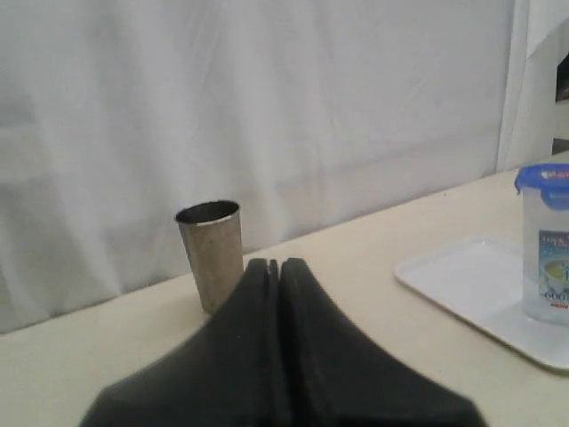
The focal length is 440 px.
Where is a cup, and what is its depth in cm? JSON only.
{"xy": [212, 253], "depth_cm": 56.5}
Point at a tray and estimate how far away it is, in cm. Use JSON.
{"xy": [472, 284], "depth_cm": 59.9}
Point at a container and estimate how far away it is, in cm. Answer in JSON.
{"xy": [548, 258], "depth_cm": 47.7}
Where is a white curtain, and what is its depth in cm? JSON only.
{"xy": [267, 107], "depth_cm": 73.7}
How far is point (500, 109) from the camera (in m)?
0.992
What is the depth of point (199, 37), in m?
0.660
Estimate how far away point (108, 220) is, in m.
0.665
